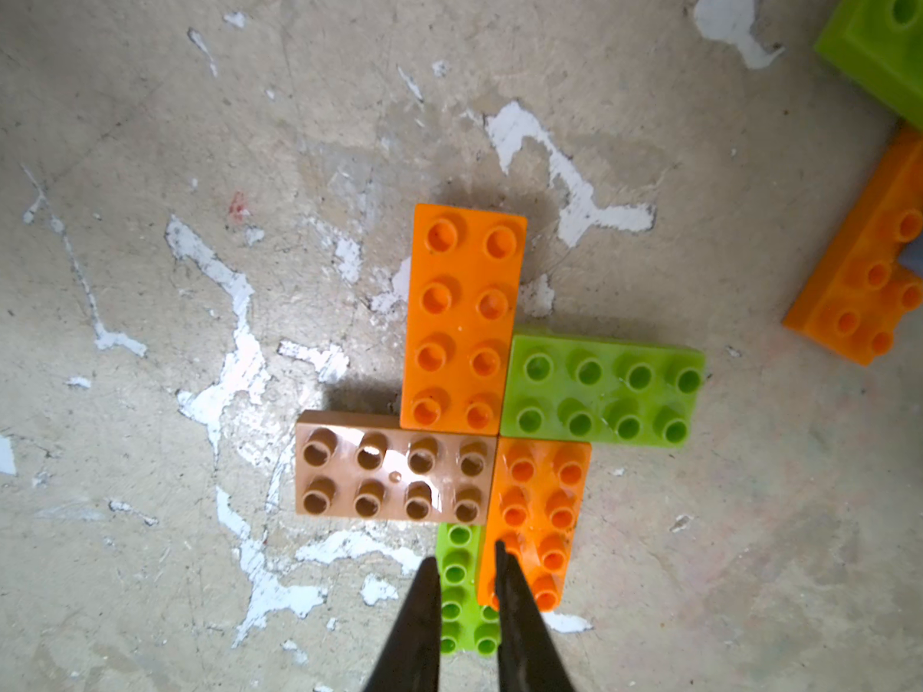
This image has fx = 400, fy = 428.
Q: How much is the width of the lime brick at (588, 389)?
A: Roughly 3.2 centimeters.
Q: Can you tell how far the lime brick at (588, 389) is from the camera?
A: The depth is 12.6 centimeters.
